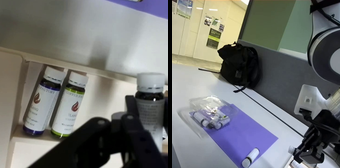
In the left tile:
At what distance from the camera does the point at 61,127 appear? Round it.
23 centimeters

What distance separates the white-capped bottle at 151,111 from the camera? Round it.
15 centimeters

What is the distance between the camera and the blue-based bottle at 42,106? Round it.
23 centimeters

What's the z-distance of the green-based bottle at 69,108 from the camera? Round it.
23 centimeters

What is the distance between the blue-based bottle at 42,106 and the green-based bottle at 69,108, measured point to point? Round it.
3 centimeters

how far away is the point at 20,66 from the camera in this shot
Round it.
22 centimeters

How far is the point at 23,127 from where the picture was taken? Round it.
24 centimeters

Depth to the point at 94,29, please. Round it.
24 centimeters

